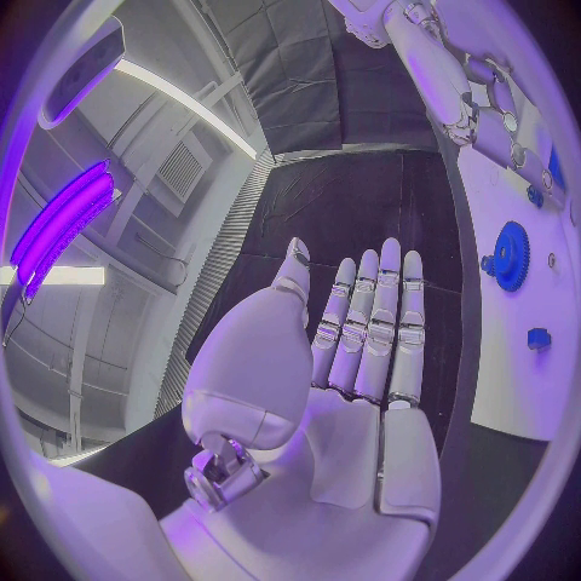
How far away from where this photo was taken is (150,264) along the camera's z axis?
1.705 meters

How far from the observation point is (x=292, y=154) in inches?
53.43

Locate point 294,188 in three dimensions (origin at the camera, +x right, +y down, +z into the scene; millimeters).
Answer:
(10, -642, 1182)

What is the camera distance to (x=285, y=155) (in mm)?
1410

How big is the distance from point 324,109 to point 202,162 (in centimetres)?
187.2

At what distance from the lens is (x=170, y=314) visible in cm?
166.3

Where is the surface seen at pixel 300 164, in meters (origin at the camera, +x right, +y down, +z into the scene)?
(0.063, -0.875, 1.253)

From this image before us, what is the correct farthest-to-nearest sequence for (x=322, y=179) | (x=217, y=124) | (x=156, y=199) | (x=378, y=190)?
(x=156, y=199), (x=217, y=124), (x=322, y=179), (x=378, y=190)

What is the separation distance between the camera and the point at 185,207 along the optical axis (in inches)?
74.98

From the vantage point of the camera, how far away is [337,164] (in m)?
1.058

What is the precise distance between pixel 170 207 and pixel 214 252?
0.995 m

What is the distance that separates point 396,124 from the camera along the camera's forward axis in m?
0.761

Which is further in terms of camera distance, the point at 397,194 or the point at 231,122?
the point at 231,122

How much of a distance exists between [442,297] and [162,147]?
2.621 m

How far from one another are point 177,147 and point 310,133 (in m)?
1.761

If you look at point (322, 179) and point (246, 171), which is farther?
point (246, 171)

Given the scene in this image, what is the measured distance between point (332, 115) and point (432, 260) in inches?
38.09

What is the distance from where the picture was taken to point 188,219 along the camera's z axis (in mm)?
1961

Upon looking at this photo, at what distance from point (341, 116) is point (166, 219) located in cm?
223.4

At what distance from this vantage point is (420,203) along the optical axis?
2.257 ft

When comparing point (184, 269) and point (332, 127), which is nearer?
point (332, 127)

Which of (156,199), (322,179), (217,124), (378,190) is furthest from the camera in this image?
(156,199)

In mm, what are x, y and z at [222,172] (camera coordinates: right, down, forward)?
(-1050, -1409, 2063)
